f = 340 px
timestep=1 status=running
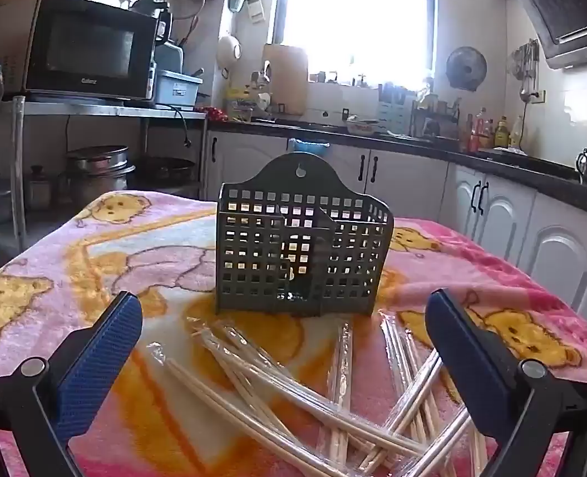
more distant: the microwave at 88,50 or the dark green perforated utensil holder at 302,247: the microwave
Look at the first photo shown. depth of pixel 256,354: 28.3 cm
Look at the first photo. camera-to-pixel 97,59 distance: 71.0 cm
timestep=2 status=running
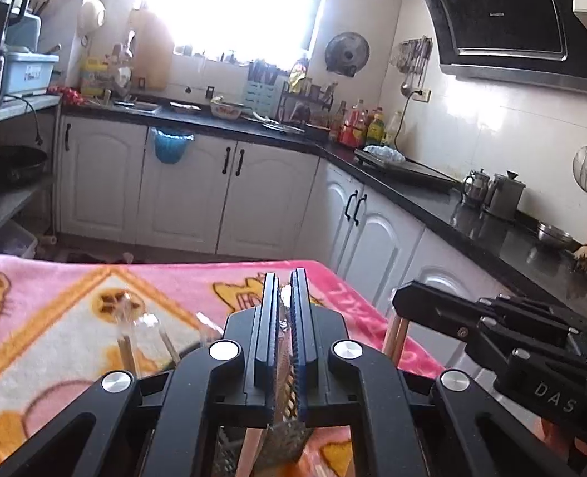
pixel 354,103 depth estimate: 208.8 cm
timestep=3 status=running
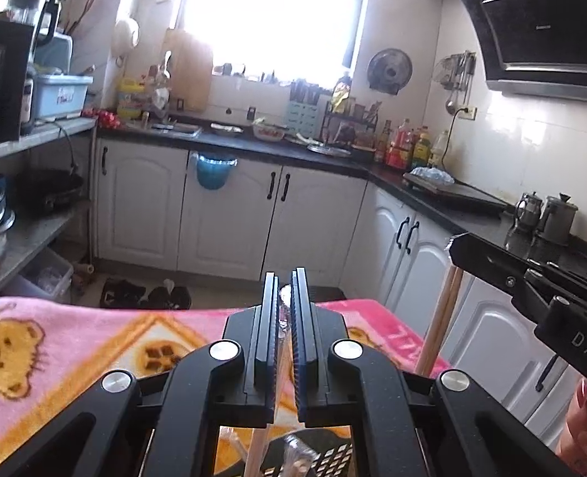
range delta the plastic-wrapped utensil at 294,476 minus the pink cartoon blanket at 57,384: -17.7 cm
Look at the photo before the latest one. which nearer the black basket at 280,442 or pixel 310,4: the black basket at 280,442
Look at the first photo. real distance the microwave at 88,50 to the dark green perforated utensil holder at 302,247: 79.8 cm
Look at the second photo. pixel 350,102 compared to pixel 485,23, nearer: pixel 485,23
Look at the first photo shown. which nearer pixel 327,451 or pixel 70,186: pixel 327,451
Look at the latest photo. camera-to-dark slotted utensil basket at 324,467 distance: 27.6 cm
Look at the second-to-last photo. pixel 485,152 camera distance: 134.3 cm
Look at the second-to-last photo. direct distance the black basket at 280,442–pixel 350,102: 211.9 cm
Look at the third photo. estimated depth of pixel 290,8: 177.1 cm
